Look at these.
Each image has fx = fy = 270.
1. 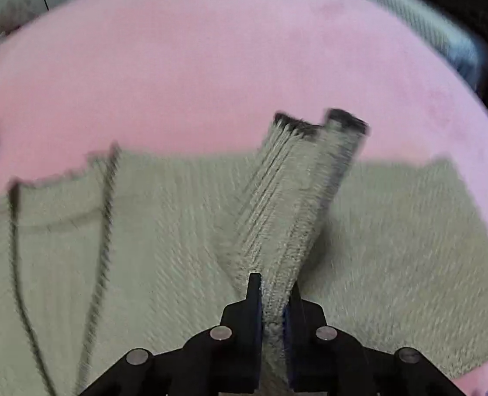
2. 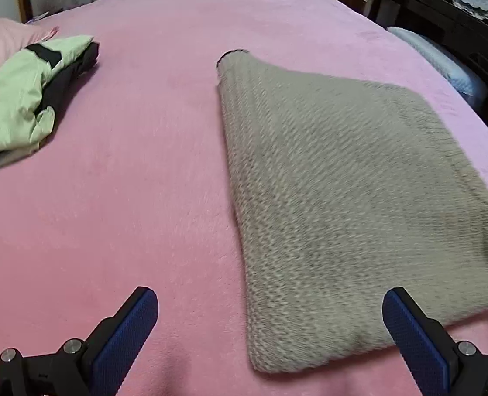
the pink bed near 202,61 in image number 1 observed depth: 30.2 centimetres
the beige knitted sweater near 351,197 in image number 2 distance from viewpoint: 20.1 centimetres
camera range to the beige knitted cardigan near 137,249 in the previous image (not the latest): 17.9 centimetres
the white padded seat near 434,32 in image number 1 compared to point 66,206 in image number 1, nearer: point 66,206 in image number 1
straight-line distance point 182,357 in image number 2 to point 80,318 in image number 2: 9.0 centimetres
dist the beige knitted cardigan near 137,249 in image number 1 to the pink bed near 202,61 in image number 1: 24.1 centimetres
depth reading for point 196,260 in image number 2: 20.6 centimetres
